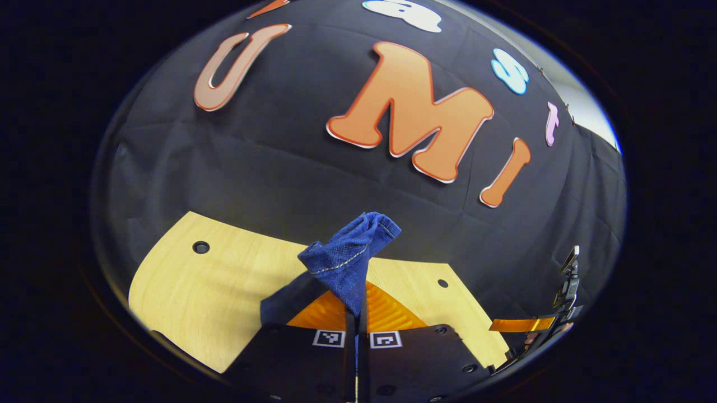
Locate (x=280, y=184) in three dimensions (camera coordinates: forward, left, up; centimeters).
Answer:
(40.5, 19.0, 5.7)

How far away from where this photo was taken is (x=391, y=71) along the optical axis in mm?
261

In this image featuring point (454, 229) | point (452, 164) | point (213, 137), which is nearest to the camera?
point (213, 137)

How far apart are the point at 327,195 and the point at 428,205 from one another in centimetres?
28.5

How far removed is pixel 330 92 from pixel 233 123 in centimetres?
22.7

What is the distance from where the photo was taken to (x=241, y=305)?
0.297 metres

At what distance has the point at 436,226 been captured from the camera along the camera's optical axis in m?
0.562

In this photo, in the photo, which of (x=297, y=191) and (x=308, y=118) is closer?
(x=308, y=118)

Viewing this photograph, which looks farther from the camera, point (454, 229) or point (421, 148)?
point (454, 229)

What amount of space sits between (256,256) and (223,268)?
0.122m

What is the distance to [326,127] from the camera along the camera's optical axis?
33.2 cm

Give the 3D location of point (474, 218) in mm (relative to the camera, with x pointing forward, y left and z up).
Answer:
(524, -397, -48)

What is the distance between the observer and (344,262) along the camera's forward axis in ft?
0.344

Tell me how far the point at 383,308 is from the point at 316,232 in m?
0.451

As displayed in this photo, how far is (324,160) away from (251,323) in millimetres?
462

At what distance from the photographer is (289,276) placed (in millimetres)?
461

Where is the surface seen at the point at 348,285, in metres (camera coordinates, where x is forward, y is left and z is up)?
(0.102, 0.006, -0.056)

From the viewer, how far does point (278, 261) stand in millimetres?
492

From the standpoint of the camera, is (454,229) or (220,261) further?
(454,229)

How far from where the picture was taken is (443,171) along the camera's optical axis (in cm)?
41.9

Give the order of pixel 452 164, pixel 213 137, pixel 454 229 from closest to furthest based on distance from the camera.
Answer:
pixel 213 137, pixel 452 164, pixel 454 229

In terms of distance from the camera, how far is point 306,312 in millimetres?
86

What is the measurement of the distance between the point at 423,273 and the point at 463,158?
0.535 meters
